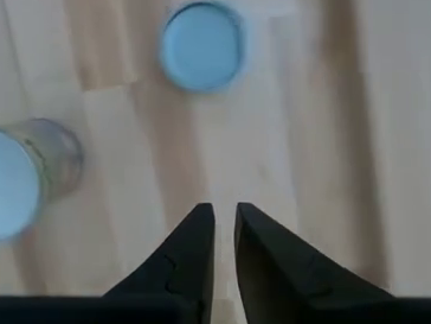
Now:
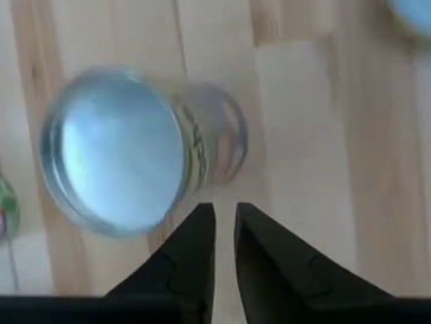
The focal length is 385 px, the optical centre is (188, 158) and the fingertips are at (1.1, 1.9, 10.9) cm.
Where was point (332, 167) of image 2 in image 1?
[145, 173]
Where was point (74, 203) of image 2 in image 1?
out of view
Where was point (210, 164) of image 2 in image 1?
[55, 182]
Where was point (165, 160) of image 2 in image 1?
[23, 184]
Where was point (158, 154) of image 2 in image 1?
[17, 184]
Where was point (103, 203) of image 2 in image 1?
out of view
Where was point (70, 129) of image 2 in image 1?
out of view
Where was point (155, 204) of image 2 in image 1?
[19, 216]
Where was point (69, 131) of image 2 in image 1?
out of view
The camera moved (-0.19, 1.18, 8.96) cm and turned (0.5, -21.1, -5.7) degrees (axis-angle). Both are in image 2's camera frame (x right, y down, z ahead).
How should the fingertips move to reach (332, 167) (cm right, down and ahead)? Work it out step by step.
Same point in image 1: (145, 173)
Lens distortion: small
Corrected for the turn = (145, 173) rotated by (-0.5, 21.1, 5.7) degrees = (287, 180)
Disparity in x = 287 - 332 = -45 px
Pixels from centre = 287 - 188 = 99 px
Depth = (focal length * move right - pixels from centre * move ahead) / disparity = (385 * (-0.19) - 99 * 8.96) / (-45) = (-73.15 - 887.04) / (-45) = -960.19 / (-45) = 21.3 cm
Right of the camera = (x - centre x) * depth / focal length = (332 - 188) * 21.3 / 385 = 8.0 cm
Down from the camera = (y - centre y) * depth / focal length = (167 - 158) * 21.3 / 385 = 0.5 cm
From the fingertips = (right, down, depth) - fingertips = (8.0, 0.5, 21.3) - (1.1, 1.9, 10.9) = (6.9, -1.4, 10.4) cm
If I closed now, would that point be between the fingertips? no
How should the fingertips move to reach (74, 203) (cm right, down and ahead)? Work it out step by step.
Same point in image 1: out of view, so can't triangulate
Depth by eye ~ 16.1 cm
Right of the camera = (x - centre x) * depth / focal length = (74 - 188) * 16.1 / 385 = -4.8 cm
Down from the camera = (y - centre y) * depth / focal length = (203 - 158) * 16.1 / 385 = 1.9 cm
From the fingertips = (right, down, depth) - fingertips = (-4.8, 1.9, 16.1) - (1.1, 1.9, 10.9) = (-5.9, 0.0, 5.2) cm
If I closed now, would that point be between the fingertips? no
